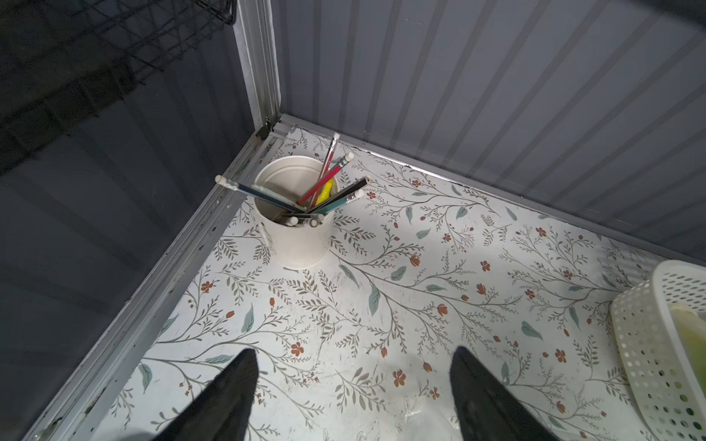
[request] Estimate the distance from the camera to the surface at <224, 87>. I need it in inches.
[reply] 15.4 in
[request] Estimate the distance from the camera to the surface at <481, 245>. I need it in inches.
[reply] 16.2 in
[request] Estimate the distance from the camera to the surface at <427, 354>. I need it in inches.
[reply] 12.5 in
[request] Estimate the distance from the camera to the surface at <382, 285>. I need it in inches.
[reply] 13.9 in
